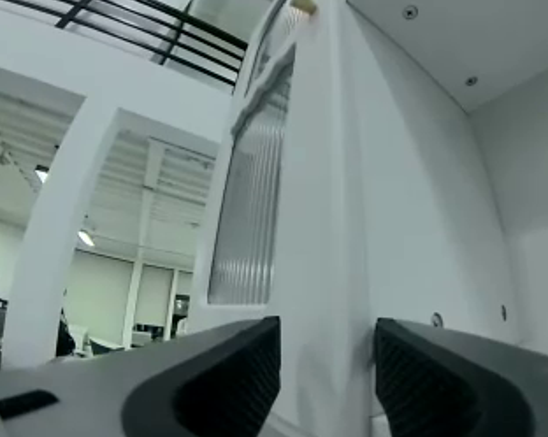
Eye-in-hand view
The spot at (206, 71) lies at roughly 2.218 m from the camera.
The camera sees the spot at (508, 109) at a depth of 0.237 m.
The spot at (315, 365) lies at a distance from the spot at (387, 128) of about 0.148 m.
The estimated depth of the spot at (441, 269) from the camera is 0.141 m.
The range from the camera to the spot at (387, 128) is 0.159 m.
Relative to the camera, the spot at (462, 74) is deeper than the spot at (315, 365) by 0.116 m.
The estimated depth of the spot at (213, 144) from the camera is 1.841 m.
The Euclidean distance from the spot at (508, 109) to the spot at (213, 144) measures 1.801 m.
